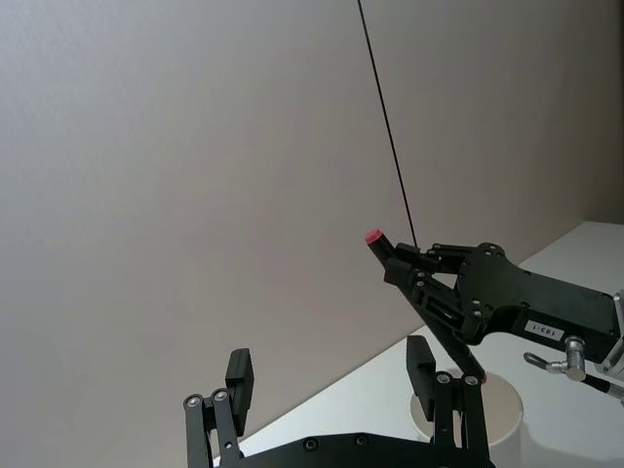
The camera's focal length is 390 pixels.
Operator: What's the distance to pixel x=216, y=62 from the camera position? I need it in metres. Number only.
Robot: 0.423
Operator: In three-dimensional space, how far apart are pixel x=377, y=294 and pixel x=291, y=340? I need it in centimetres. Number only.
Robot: 14.7
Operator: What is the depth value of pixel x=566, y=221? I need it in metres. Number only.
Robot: 0.763
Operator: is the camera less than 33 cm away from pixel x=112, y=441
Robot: no
